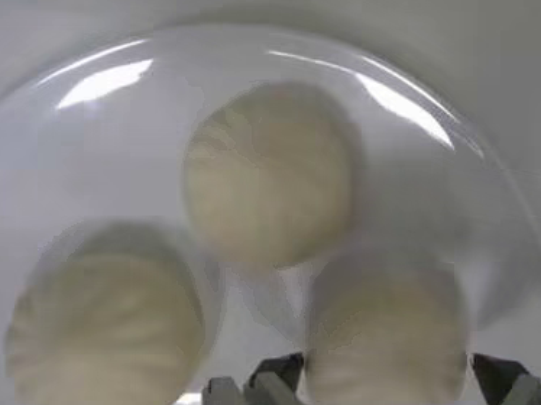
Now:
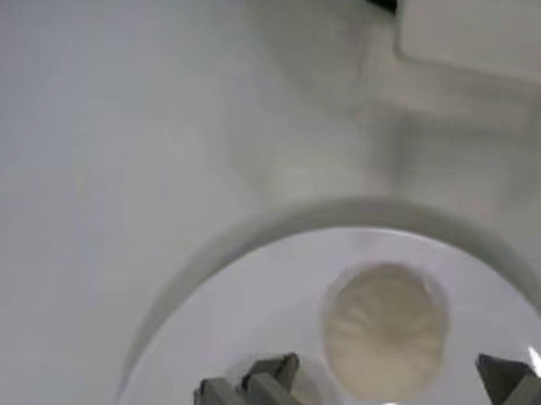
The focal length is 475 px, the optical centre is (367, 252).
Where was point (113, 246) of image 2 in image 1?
out of view
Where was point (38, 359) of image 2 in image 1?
out of view
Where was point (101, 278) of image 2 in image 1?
out of view
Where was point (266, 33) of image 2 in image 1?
out of view
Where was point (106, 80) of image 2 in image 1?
out of view
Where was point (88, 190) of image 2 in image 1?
out of view
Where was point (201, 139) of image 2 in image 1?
out of view
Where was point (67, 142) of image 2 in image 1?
out of view
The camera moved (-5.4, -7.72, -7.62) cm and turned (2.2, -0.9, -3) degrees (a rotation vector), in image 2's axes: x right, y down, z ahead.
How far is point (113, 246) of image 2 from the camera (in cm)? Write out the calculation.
Same point in image 1: out of view, so can't triangulate
Estimated depth ≈ 30.0 cm
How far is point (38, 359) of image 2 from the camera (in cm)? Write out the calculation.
Same point in image 1: out of view, so can't triangulate
Estimated depth ≈ 29.0 cm
